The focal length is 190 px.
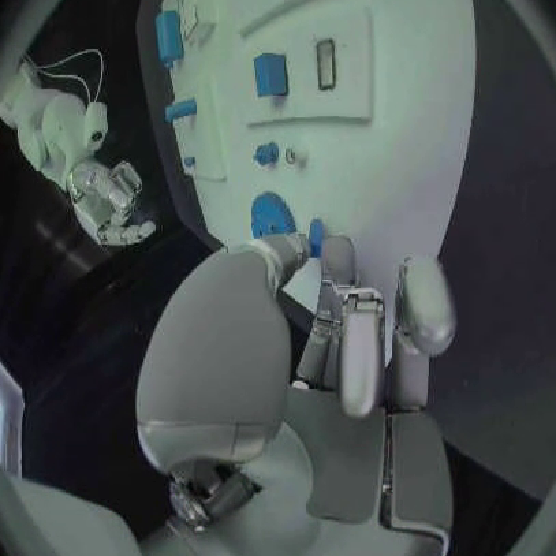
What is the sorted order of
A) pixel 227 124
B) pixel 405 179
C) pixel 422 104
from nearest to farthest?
pixel 422 104 < pixel 405 179 < pixel 227 124

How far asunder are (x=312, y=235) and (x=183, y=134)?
269mm

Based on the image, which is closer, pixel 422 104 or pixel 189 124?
pixel 422 104

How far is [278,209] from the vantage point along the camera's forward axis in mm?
167

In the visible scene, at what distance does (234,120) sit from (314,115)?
4.14 inches

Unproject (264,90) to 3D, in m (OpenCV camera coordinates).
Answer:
(-0.010, -0.098, 0.098)

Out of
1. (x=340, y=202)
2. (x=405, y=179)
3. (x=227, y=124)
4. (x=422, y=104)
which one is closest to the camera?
(x=422, y=104)

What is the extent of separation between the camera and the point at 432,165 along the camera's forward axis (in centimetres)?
7.1

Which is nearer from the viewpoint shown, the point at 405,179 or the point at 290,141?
the point at 405,179

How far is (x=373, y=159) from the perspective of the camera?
3.74 inches

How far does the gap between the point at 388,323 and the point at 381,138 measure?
118 millimetres

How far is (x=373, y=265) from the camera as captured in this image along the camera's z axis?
132 mm

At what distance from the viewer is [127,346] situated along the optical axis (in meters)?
0.70

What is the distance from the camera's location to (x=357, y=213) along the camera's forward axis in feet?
0.40

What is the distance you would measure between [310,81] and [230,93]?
10.1 centimetres

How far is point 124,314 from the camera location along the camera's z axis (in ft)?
2.69

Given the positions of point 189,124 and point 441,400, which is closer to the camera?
point 441,400

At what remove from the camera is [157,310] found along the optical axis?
0.83 m

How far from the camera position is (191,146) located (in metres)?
0.24

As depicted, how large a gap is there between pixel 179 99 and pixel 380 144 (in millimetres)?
314

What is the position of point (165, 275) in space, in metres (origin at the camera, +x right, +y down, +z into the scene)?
(-0.676, -0.014, 1.004)

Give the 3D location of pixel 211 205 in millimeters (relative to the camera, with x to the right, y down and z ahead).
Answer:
(-121, -104, 311)

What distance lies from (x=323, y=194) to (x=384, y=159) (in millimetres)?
55
